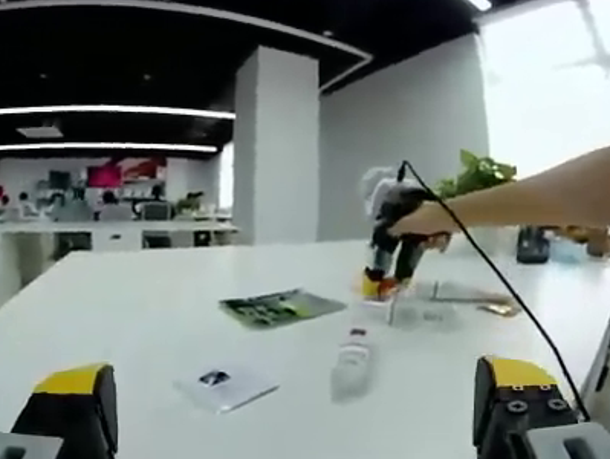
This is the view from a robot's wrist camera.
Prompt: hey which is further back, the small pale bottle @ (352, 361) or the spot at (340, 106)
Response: I think the spot at (340, 106).

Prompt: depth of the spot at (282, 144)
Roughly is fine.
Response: Its depth is about 306 centimetres.

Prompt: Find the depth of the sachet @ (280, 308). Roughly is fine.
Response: It's about 47 centimetres away.

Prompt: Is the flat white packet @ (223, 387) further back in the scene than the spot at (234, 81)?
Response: no

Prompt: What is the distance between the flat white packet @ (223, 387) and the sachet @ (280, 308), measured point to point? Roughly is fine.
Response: Around 23 centimetres.

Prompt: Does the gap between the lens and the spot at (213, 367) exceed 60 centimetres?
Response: no

